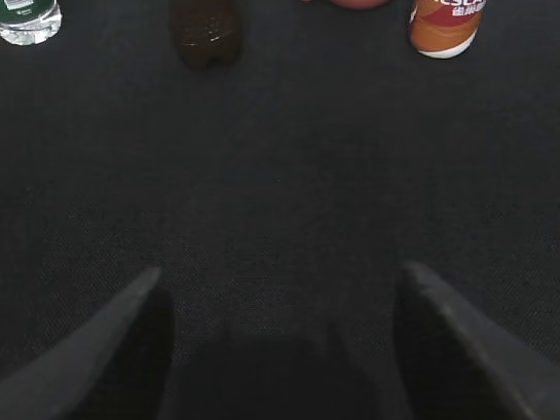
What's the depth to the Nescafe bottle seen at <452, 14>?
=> It's roughly 36.4 cm from the lens.
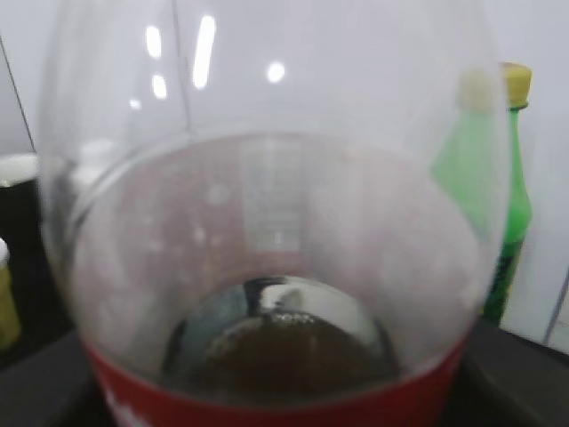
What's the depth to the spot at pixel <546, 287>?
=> It's roughly 33.8 cm from the lens.
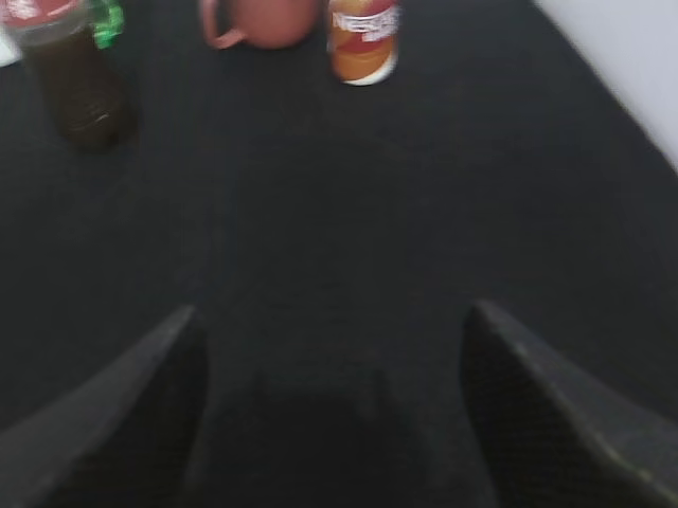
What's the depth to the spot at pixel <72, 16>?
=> It's roughly 31.6 cm from the lens.
